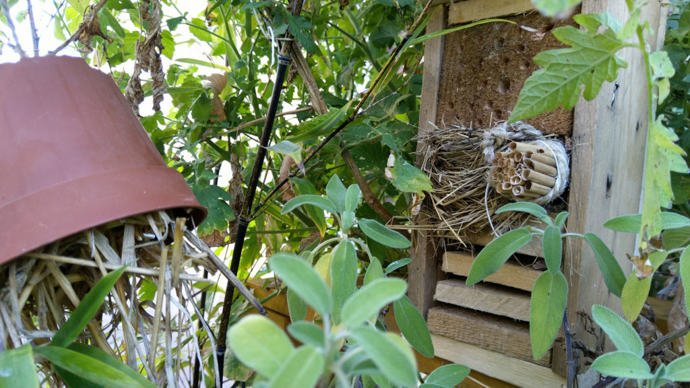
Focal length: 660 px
Does the green leaf @ 569,73 appear closer to the camera than the wooden plank @ 424,239 in this picture? Answer: yes
The plant support pole @ 246,206 is how far from the camera in cm? Answer: 63.5 centimetres
Give me the depth of the surface at 462,303. Measure in cm. Answer: 75.0 centimetres
What depth does the camera see the straw bundle @ 484,177 at in cm? Answer: 70.3 centimetres
Tell me how far into the scene the surface at 457,151 sits, measured from the camera. Measure in cm. Answer: 74.2 centimetres
Is the surface at 516,132 out past 40 centimetres from the camera? Answer: yes
